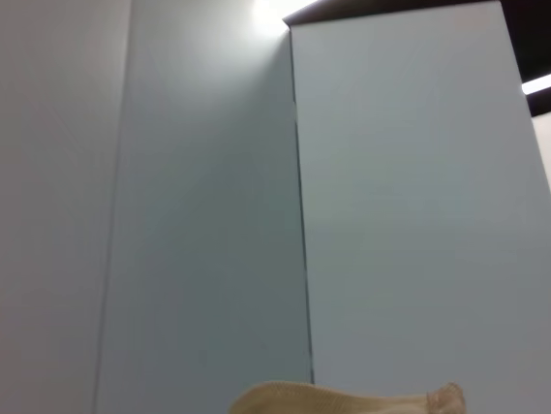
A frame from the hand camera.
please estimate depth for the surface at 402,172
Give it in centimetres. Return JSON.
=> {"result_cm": 101.5}
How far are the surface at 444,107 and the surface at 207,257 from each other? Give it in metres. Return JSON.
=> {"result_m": 0.549}
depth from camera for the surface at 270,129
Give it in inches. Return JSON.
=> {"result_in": 40.4}
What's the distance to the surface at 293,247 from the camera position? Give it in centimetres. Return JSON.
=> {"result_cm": 96.8}
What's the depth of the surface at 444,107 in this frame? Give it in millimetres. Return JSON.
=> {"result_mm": 1064}
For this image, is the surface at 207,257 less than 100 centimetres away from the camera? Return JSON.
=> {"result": true}
